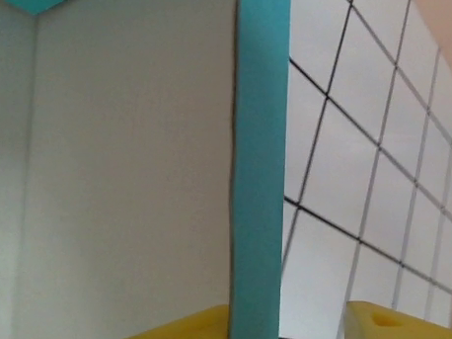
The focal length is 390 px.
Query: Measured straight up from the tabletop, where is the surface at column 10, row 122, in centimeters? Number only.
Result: 0.0
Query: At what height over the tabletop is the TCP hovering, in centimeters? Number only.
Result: 13.6
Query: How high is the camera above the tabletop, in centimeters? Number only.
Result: 19.7
